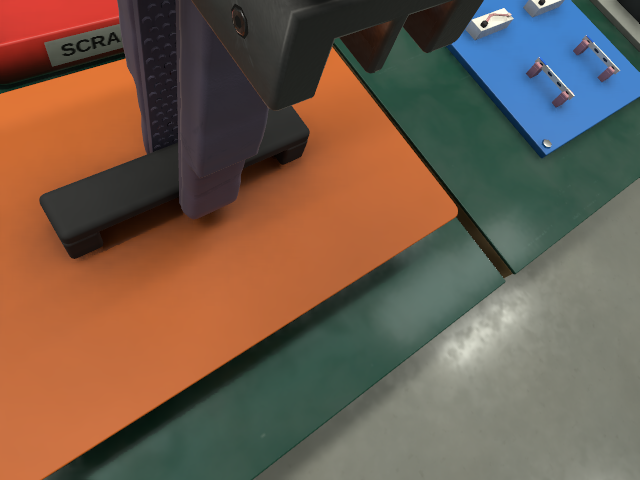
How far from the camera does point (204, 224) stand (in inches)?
8.53

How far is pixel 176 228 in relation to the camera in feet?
0.70

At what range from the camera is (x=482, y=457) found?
42.93 inches

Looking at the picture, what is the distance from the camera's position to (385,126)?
0.887 ft

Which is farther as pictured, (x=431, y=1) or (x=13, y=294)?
(x=13, y=294)

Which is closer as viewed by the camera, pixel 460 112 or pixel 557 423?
pixel 460 112

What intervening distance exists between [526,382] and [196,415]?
1178mm

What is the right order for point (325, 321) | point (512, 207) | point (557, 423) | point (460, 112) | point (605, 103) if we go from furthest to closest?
point (557, 423) → point (605, 103) → point (460, 112) → point (512, 207) → point (325, 321)

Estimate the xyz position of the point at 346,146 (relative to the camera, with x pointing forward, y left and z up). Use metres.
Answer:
(0.257, -0.015, 0.052)

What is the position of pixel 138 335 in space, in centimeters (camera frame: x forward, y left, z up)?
(19.0, 7.4, -3.9)

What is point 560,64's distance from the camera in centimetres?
40.0

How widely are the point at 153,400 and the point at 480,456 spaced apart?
3.621ft

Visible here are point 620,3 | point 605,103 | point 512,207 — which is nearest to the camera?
point 512,207

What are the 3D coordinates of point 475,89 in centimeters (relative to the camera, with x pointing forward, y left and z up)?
(36.7, -12.3, 11.9)

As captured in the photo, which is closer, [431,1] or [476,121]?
[431,1]

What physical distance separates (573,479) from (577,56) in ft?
3.62

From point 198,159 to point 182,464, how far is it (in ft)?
0.47

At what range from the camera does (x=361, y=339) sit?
0.26 meters

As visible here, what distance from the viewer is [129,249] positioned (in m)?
0.20

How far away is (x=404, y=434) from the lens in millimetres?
1065

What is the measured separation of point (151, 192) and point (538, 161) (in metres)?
0.29

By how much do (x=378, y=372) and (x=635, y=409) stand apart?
134.8 centimetres

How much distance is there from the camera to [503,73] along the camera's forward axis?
0.38 meters
